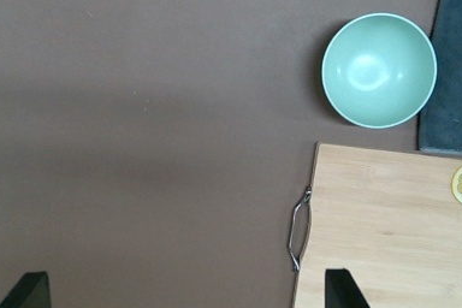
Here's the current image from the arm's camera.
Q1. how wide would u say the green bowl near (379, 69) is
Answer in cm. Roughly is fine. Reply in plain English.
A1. The real-world width of the green bowl near (379, 69) is close to 13 centimeters.

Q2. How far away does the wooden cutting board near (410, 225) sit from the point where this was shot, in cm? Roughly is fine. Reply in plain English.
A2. Along the camera's viewing axis, the wooden cutting board near (410, 225) is 60 centimeters out.

